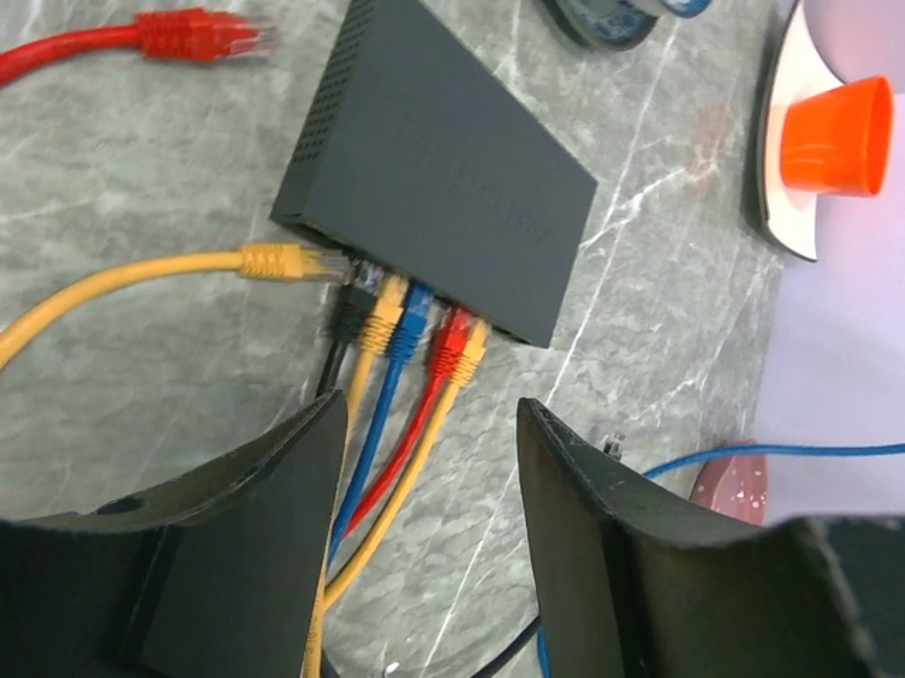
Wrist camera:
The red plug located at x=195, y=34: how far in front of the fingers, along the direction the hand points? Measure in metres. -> 0.097 m
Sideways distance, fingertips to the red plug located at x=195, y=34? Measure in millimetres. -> Left: 73 mm
